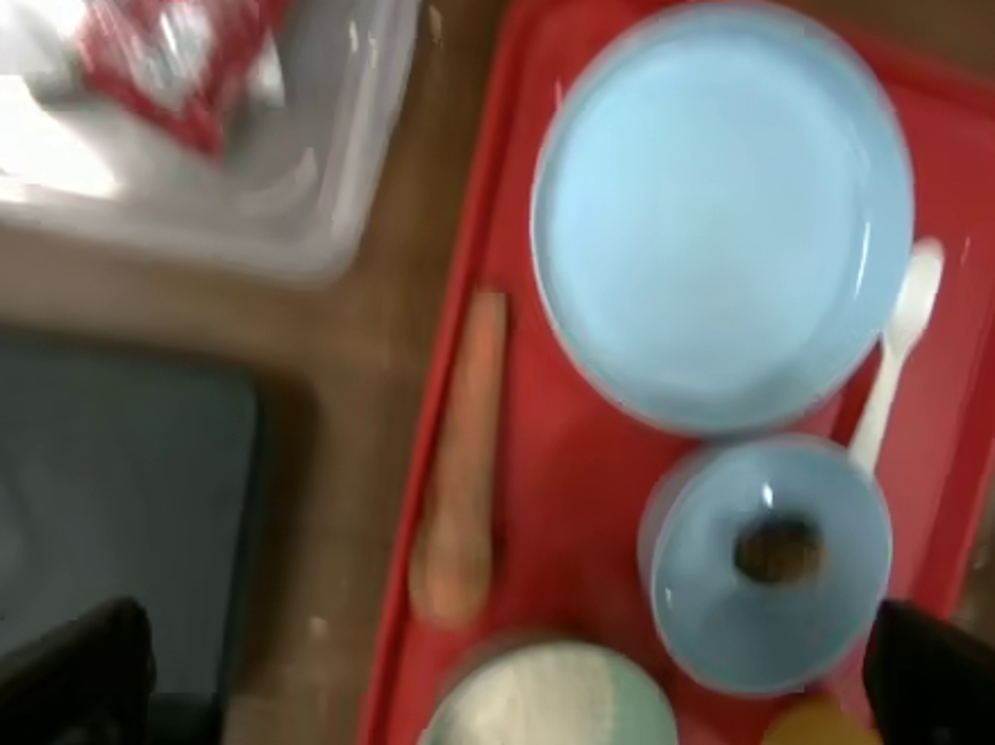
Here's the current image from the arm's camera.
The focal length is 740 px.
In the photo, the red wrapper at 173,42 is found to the left of the gripper.
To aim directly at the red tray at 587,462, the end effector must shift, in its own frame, down.
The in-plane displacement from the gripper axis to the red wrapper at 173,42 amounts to 12.1 cm left and 6.5 cm up.
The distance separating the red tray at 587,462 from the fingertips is 25.7 cm.
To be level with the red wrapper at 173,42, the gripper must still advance 21.4 cm.
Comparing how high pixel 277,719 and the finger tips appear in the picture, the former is lower.
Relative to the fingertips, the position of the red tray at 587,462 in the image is higher.
